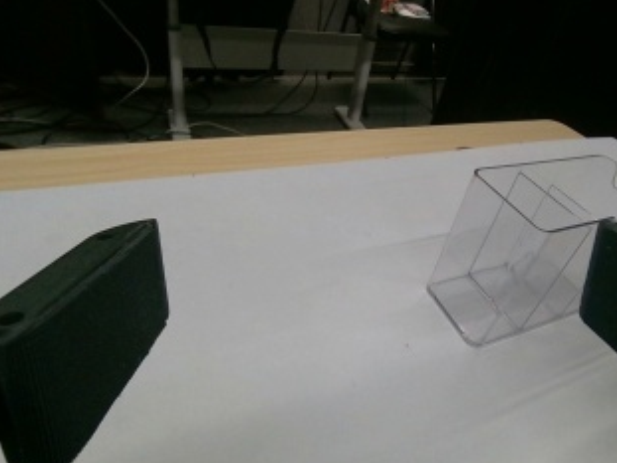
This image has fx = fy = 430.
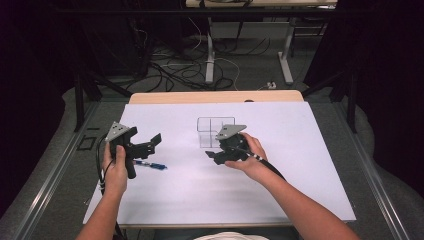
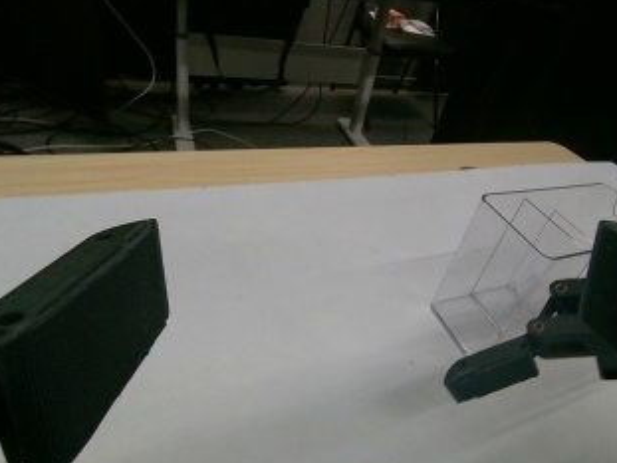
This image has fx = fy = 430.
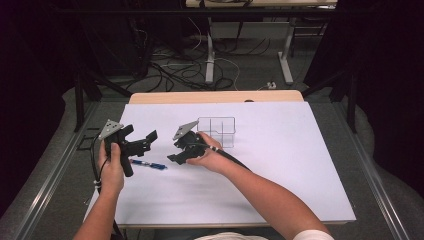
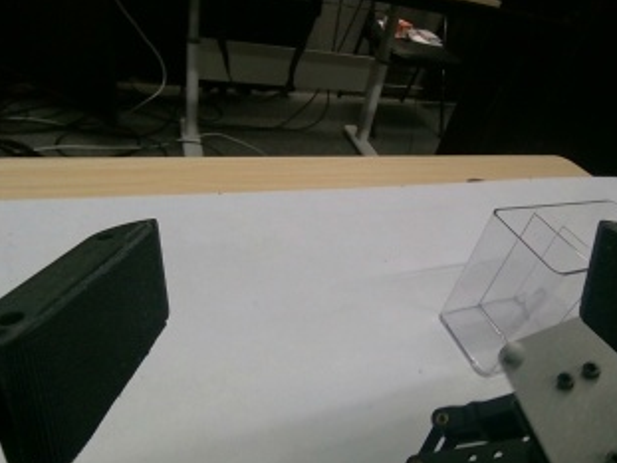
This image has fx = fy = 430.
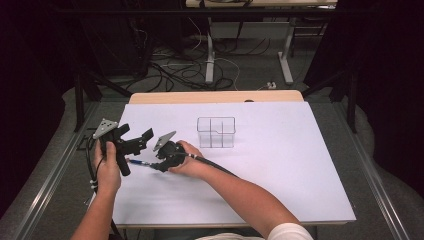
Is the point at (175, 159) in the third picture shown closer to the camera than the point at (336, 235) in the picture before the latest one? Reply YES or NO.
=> NO
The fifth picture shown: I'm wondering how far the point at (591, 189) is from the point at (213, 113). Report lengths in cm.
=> 166.9 centimeters
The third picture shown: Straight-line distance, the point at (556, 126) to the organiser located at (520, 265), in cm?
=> 125.1 centimeters
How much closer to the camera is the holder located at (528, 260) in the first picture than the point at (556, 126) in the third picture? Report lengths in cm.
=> 102.9 centimeters
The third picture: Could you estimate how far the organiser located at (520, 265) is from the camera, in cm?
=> 23.7 centimeters
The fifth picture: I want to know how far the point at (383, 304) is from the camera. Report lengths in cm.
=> 33.1 centimeters
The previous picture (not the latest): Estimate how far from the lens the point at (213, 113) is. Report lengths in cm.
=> 194.8 centimeters
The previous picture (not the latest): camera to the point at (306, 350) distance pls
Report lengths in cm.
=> 28.7 centimeters
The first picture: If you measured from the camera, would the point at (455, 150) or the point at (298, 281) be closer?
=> the point at (298, 281)
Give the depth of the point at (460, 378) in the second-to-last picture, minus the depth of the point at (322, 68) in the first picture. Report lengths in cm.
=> -143.0 centimeters
